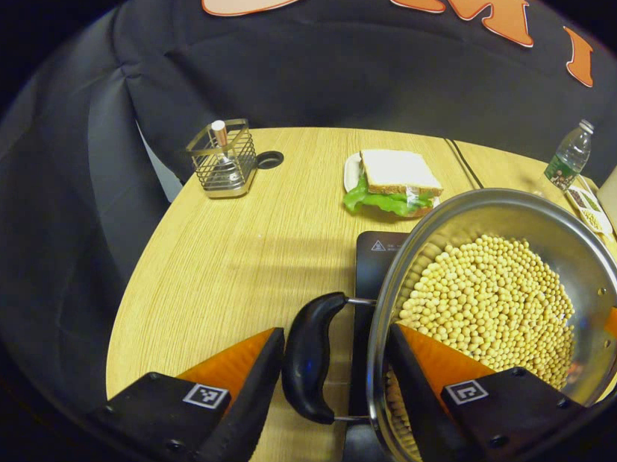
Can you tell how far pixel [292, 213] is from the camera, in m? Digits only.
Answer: 0.367
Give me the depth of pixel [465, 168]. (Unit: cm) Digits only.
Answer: 41.9
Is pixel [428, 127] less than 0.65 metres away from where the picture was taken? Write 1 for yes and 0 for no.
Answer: 1
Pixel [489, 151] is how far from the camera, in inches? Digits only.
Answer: 17.8
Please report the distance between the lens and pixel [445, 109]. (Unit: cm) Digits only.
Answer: 38.8
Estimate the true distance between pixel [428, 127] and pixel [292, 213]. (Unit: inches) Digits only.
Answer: 15.4
